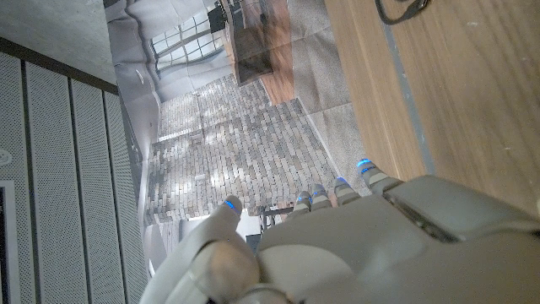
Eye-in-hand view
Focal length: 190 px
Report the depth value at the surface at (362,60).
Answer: 13.9 in
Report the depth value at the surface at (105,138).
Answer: 53.5 in
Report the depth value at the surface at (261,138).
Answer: 23.5 in
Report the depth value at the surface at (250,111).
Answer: 23.9 in
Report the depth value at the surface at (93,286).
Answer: 44.5 in
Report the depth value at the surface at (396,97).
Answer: 10.2 in
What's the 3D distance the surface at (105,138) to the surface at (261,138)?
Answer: 55.2 in
